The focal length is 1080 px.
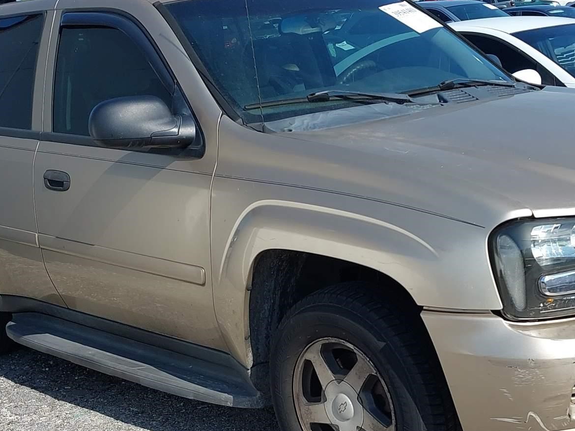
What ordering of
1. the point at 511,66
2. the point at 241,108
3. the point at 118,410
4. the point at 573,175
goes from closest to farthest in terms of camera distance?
the point at 573,175, the point at 241,108, the point at 118,410, the point at 511,66

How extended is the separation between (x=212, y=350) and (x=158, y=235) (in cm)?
51

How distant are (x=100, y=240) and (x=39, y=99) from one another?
0.83 meters

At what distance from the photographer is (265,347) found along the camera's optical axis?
411 centimetres

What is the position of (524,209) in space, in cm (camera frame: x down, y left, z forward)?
(-2, -71, 323)

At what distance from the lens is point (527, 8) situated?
1821 cm

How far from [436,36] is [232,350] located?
1893 millimetres

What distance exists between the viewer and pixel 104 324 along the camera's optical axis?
4.85m

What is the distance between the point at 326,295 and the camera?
369 centimetres

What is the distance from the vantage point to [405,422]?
11.5 feet

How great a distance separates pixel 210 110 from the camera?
13.7 ft

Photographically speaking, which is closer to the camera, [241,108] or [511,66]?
[241,108]

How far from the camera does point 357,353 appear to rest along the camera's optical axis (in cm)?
361

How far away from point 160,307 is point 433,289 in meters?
1.48

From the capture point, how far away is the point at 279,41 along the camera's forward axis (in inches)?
178

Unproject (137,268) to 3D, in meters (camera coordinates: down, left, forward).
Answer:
(0.22, 0.61, 4.44)

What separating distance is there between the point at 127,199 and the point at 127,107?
519 millimetres

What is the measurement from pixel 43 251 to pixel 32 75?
0.83 metres

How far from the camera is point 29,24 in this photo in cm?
521

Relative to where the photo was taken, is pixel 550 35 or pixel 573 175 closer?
pixel 573 175

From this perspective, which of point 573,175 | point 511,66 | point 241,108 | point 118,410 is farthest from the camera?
point 511,66

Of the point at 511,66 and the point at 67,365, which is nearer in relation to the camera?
the point at 67,365

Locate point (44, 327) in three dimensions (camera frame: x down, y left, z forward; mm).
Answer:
(540, 1169, 5210)
